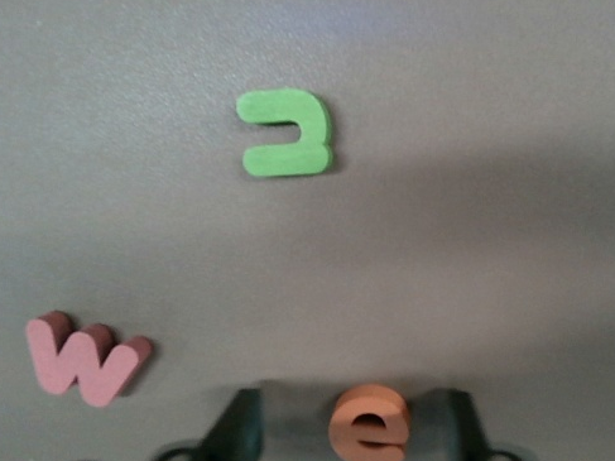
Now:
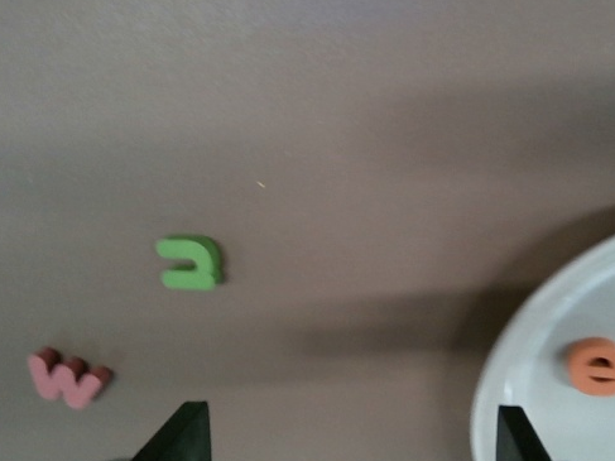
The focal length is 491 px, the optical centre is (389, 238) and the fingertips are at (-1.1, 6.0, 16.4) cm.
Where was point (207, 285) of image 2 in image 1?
[317, 165]
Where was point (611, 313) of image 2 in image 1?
out of view
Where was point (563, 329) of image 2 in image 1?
out of view
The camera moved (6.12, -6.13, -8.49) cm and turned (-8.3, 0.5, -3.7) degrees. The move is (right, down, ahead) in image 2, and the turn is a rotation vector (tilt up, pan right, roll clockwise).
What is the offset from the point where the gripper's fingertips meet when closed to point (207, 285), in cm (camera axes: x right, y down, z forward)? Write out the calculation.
Same point in image 1: (317, 165)
Lens distortion: small
Without the rotation = (317, 165) rotated by (8.3, -0.5, 3.7) degrees = (317, 85)
Parallax in y = 85 - 285 = -200 px
Pixels from centre = 85 - 238 = -153 px
Depth = (focal length * move down - pixels from centre * move ahead) / parallax = (491 * (-6.13) - (-153) * (-8.49)) / (-200) = (-3009.83 - 1298.97) / (-200) = -4308.8 / (-200) = 21.5 cm
Right of the camera = (x - centre x) * depth / focal length = (207 - 389) * 21.5 / 491 = -8.0 cm
Down from the camera = (y - centre y) * depth / focal length = (285 - 238) * 21.5 / 491 = 2.1 cm
Offset = (right, down, depth) - fingertips = (-8.0, 2.1, 21.5) - (-1.1, 6.0, 16.4) = (-6.9, -3.9, 5.1) cm
If I closed now, would that point be between the fingertips? no
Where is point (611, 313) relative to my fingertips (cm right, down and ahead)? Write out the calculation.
Same point in image 1: out of view, so can't triangulate
Depth by eye: about 20.6 cm
Right of the camera = (x - centre x) * depth / focal length = (611 - 389) * 20.6 / 491 = 9.3 cm
Down from the camera = (y - centre y) * depth / focal length = (313 - 238) * 20.6 / 491 = 3.1 cm
Offset = (right, down, depth) - fingertips = (9.3, 3.1, 20.6) - (-1.1, 6.0, 16.4) = (10.4, -2.9, 4.2) cm
If I closed now, would that point be between the fingertips? no
